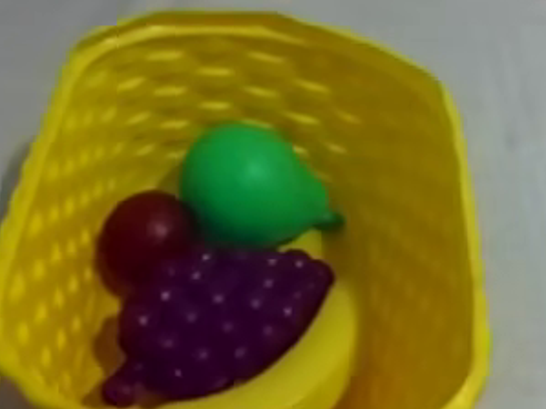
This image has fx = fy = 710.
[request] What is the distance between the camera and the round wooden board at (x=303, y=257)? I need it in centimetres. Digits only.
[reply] Not in the image
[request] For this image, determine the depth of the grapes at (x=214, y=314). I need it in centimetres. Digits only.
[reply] 30.6
